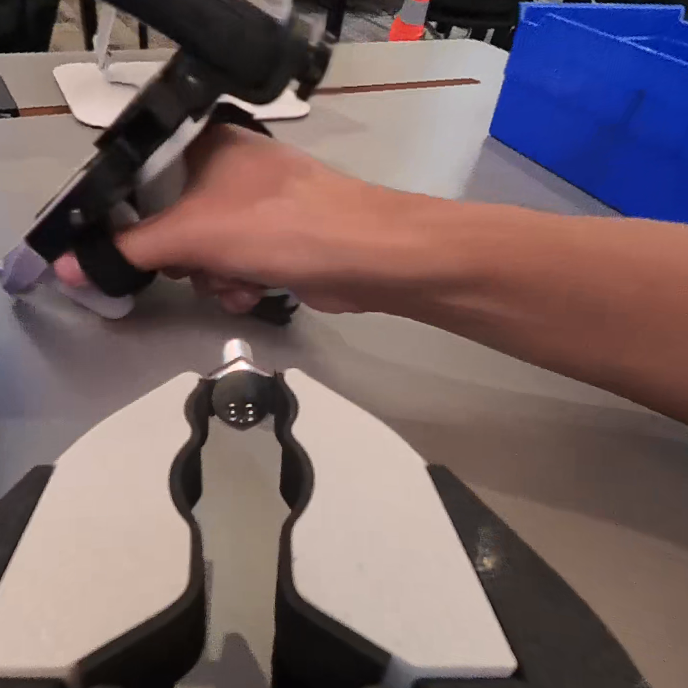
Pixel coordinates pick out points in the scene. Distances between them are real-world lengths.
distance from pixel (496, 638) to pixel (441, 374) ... 23 cm
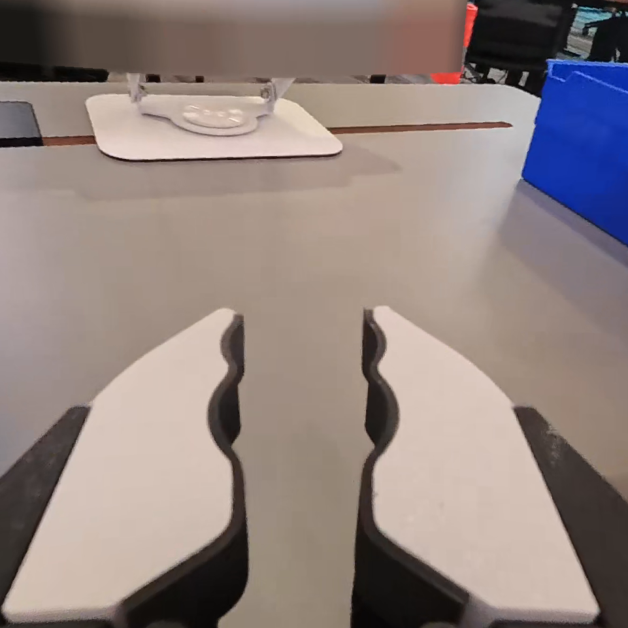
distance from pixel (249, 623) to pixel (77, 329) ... 17 cm
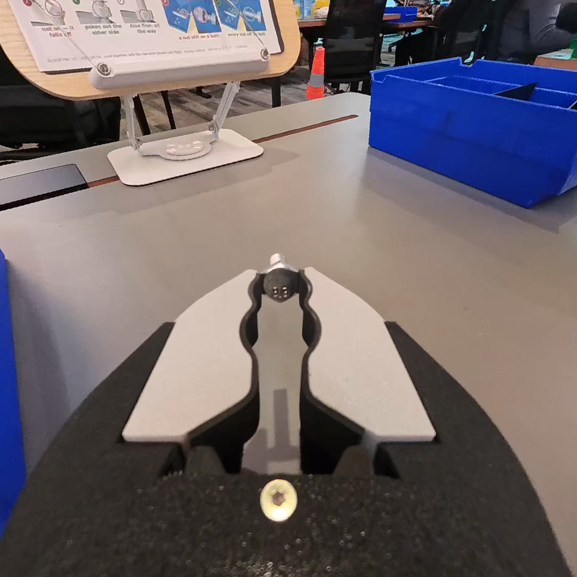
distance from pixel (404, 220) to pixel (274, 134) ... 35 cm
